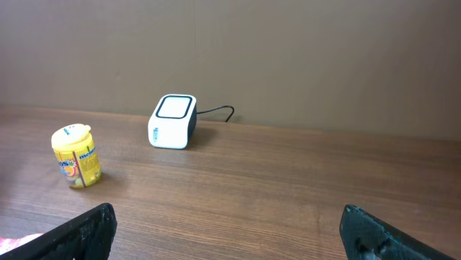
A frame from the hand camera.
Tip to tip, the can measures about 10.4 cm.
